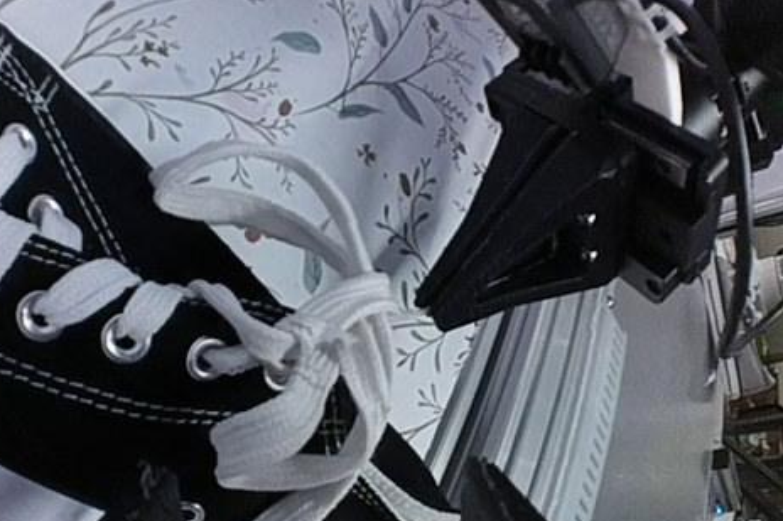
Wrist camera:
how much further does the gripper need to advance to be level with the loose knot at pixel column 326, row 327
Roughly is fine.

1 inch

